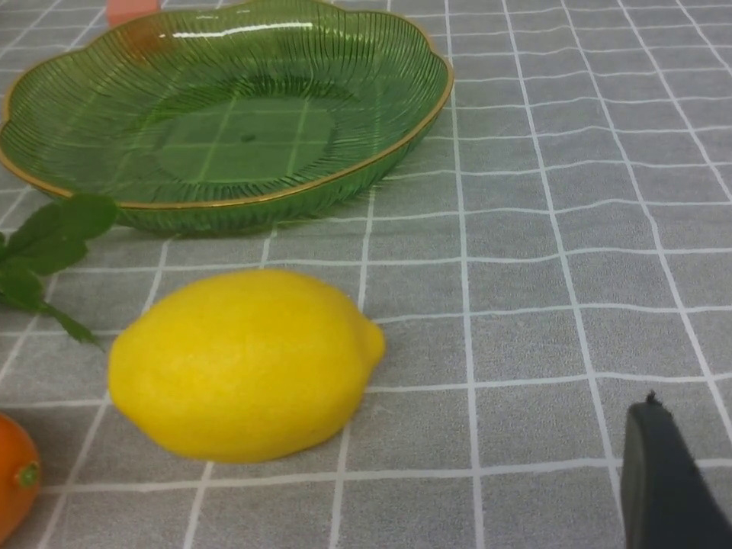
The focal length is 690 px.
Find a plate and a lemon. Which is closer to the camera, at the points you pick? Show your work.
Plate: pixel (227, 115), depth: about 43.9 cm
Lemon: pixel (241, 364), depth: about 21.5 cm
Compare the depths: 21.5 < 43.9
Answer: lemon
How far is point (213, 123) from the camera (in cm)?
43.1
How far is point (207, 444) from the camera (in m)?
0.223
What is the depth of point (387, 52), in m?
0.439
